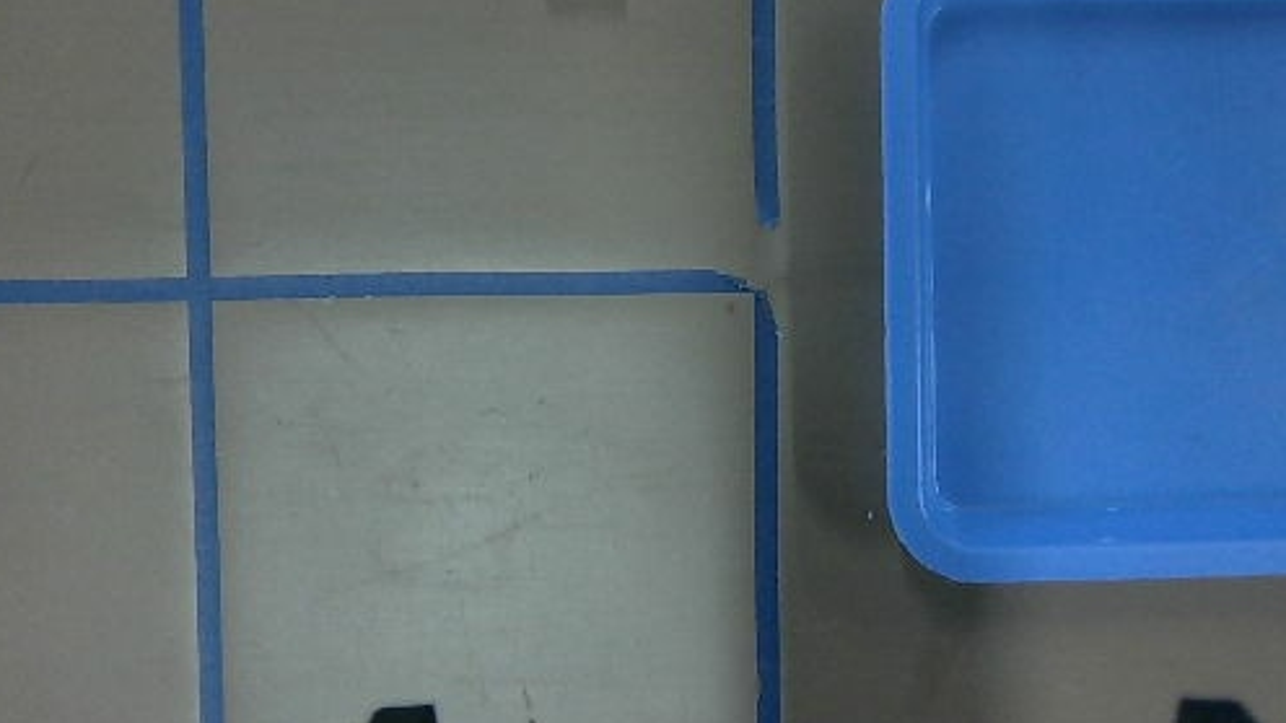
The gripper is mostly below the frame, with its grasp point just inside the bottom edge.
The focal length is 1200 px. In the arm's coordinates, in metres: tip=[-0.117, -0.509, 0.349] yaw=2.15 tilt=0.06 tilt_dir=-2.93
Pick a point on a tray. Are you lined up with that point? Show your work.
Tray: at (1217, 169)
Going straight down, the gripper lands at: (732, 372)
Error right in the picture: about 0.209 m
Error up in the picture: about 0.086 m
Picture right, in the arm's axes = (cos(yaw), sin(yaw)) = (cos(2.15), sin(2.15)) = (-0.547, 0.837)
Picture up, in the arm's axes = (-sin(yaw), cos(yaw)) = (-0.837, -0.547)
Move = error right * picture right + error up * picture up = 0.209 * (-0.547, 0.837) + 0.086 * (-0.837, -0.547) = (-0.186, 0.128) m
Target = tip + move = (-0.117, -0.509) + (-0.186, 0.128) = (-0.303, -0.381) m
Distance to move = sqrt((-0.186)^2 + 0.128^2) = 0.226 m
Lined up (within 0.02 m)? 0.226 >= 0.02, so no
